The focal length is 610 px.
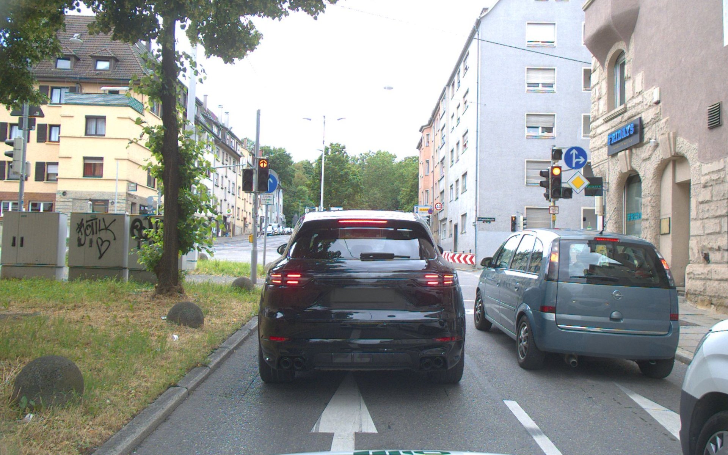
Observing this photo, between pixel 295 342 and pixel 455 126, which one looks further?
pixel 455 126

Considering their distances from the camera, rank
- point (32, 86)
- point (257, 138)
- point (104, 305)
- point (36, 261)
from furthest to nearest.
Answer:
point (257, 138) > point (36, 261) > point (32, 86) > point (104, 305)

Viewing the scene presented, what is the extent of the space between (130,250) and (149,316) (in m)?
4.90

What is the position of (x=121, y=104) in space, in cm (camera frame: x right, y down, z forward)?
(-1901, -868, 4688)

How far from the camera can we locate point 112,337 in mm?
6449

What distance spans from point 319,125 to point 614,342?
42.4 metres

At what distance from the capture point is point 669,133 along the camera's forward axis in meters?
13.7

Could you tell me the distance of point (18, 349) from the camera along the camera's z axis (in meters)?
5.41

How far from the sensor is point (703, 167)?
1248 cm

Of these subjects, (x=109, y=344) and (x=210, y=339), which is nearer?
(x=109, y=344)

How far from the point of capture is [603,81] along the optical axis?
17.7 m

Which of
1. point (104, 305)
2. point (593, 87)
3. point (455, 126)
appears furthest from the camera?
point (455, 126)

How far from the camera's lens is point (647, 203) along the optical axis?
14866 millimetres

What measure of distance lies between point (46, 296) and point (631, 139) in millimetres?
13476

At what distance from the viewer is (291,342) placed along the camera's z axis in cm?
518

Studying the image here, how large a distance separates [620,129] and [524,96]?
2177 centimetres

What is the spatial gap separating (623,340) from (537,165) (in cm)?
3162

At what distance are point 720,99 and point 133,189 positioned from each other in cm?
4475

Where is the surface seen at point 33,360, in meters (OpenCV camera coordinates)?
(-2.88, 1.12, 5.24)

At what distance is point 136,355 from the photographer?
561 centimetres

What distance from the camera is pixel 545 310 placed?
6715 mm

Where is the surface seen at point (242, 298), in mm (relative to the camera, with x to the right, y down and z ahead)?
(-2271, 1273, 10917)

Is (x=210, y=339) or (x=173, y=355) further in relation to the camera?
(x=210, y=339)
